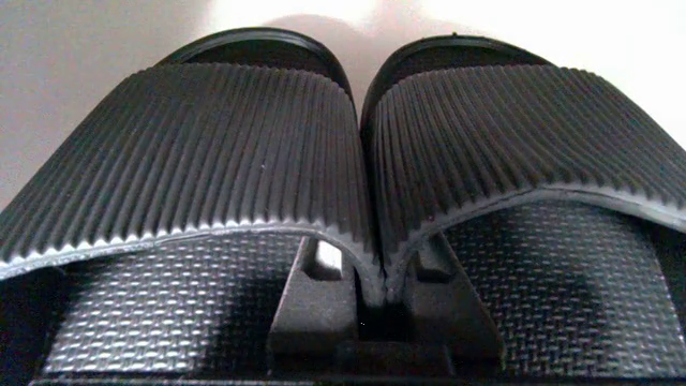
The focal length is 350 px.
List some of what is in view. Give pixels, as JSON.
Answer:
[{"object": "straps", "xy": [214, 150]}]

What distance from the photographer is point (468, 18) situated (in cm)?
31.1
